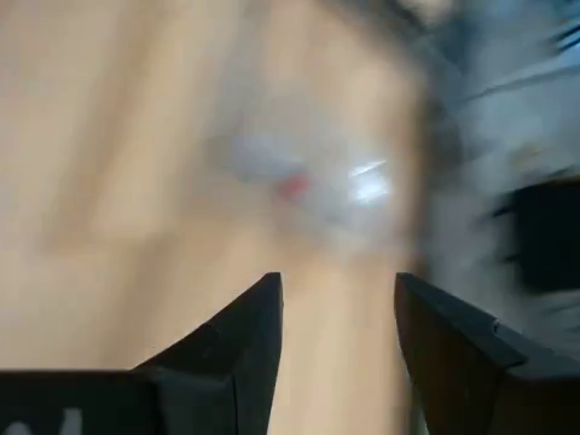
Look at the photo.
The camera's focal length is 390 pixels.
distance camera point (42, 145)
Roughly 23.8 cm
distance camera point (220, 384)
Roughly 5.0 cm
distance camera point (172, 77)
Roughly 29.5 cm
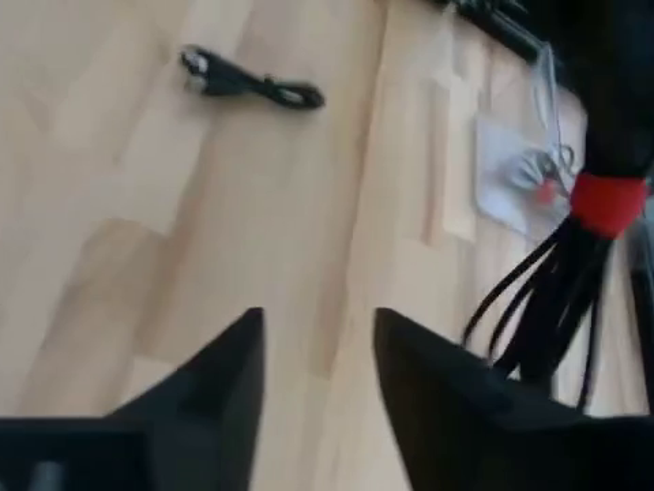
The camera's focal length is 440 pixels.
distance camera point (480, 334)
Roughly 40.8 cm
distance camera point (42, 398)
Roughly 22.3 cm
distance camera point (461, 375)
Roughly 7.3 cm
